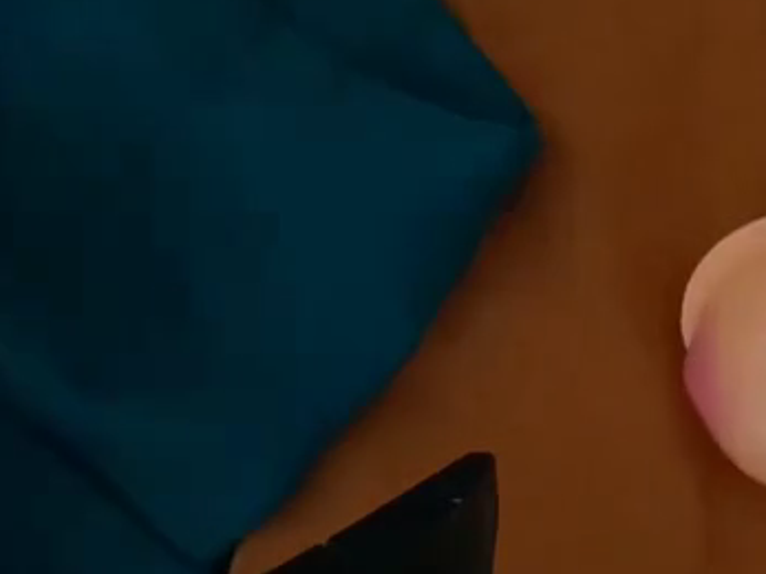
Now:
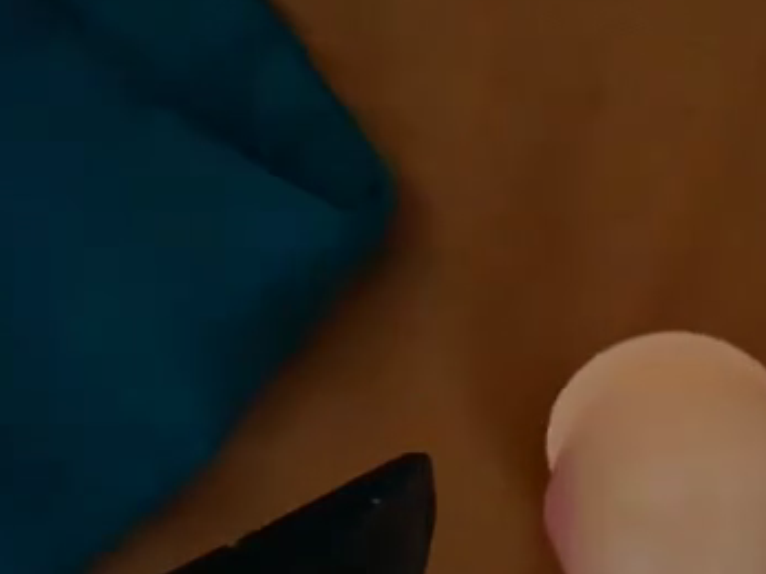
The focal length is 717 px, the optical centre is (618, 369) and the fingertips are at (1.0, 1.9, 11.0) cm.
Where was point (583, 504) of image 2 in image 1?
[717, 369]
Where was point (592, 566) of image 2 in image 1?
[728, 420]
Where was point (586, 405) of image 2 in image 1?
[713, 284]
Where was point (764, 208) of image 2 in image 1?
out of view
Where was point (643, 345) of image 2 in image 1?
[759, 227]
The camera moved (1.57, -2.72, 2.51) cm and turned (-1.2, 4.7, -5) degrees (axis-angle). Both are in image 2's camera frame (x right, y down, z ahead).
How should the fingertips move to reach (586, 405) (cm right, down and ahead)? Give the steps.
In image 1: (713, 284)
Lens distortion: small
With the camera's turn undone = (713, 284) rotated by (1.2, -4.7, 5) degrees = (662, 275)
Disparity in y = 275 − 405 = -130 px
Pixels from centre = 275 − 369 = -94 px
Depth = (focal length × move down − pixels from centre × move ahead) / disparity = (717 × (-2.72) − (-94) × 2.51) / (-130) = (-1950.24 − (-235.94)) / (-130) = -1714.3 / (-130) = 13.2 cm
Right of the camera = (x − centre x) × depth / focal length = (586 − 618) × 13.2 / 717 = -0.6 cm
Down from the camera = (y − centre y) × depth / focal length = (405 − 369) × 13.2 / 717 = 0.7 cm
From the fingertips = (right, down, depth) − fingertips = (-0.6, 0.7, 13.2) − (1.0, 1.9, 11.0) = (-1.6, -1.2, 2.2) cm
Is that point where the fingertips would close? no
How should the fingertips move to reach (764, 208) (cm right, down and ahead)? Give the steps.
In image 1: out of view, so can't triangulate
Depth ≈ 14.5 cm
Right of the camera = (x − centre x) × depth / focal length = (764 − 618) × 14.5 / 717 = 3.0 cm
Down from the camera = (y − centre y) × depth / focal length = (208 − 369) × 14.5 / 717 = -3.3 cm
From the fingertips = (right, down, depth) − fingertips = (3.0, -3.3, 14.5) − (1.0, 1.9, 11.0) = (2.0, -5.2, 3.5) cm
Is that point where the fingertips would close? no
